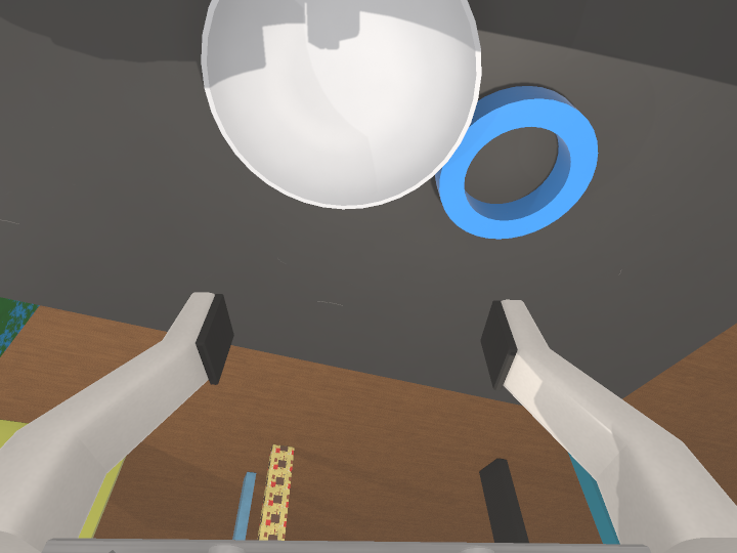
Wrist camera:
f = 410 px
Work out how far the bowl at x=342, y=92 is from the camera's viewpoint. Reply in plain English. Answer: About 27.7 cm.
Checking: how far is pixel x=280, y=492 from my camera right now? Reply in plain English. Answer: Its depth is about 220.9 cm.
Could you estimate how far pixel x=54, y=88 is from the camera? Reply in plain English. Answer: Depth: 27.4 cm.
